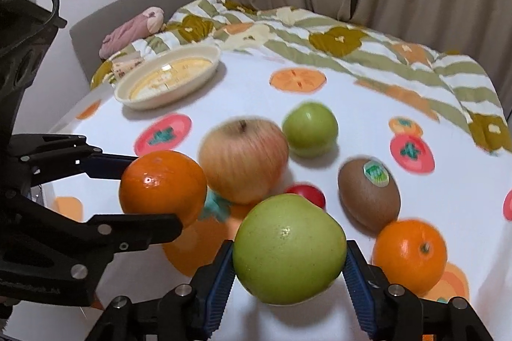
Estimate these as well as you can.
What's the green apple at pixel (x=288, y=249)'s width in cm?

5.0 cm

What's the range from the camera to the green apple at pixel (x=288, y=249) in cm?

9.0 cm

